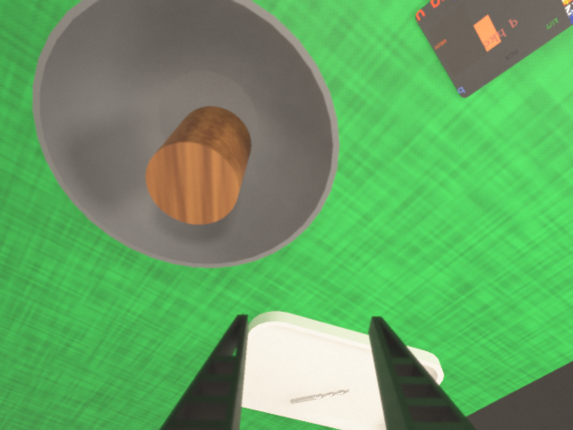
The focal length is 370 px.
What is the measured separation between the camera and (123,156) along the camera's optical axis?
0.689ft

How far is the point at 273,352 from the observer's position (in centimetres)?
32.0

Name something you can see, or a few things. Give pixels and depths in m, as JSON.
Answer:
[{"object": "tray", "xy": [316, 368], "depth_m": 0.331}, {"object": "cylinder", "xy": [200, 167], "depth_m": 0.165}, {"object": "bowl", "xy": [153, 82], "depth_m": 0.199}]

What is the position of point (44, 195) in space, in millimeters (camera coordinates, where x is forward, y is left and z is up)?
(245, 161, 13)

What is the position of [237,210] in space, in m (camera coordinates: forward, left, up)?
(0.226, 0.030, 0.003)

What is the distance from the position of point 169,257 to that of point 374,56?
0.514ft

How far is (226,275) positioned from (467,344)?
21.2 cm

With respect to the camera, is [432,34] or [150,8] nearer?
[150,8]

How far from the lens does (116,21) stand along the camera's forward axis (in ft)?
0.527

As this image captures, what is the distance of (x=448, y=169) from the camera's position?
0.743ft

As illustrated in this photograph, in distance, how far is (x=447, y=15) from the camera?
181mm

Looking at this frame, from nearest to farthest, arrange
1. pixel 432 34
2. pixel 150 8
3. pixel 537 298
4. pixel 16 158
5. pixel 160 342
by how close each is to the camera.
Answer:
pixel 150 8
pixel 432 34
pixel 16 158
pixel 537 298
pixel 160 342

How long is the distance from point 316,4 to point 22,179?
211 mm

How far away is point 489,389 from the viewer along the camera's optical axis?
1.131 feet

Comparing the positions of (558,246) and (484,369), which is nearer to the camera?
(558,246)

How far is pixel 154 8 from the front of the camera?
0.159m

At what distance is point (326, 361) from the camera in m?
0.325

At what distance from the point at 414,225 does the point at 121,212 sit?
0.185 metres
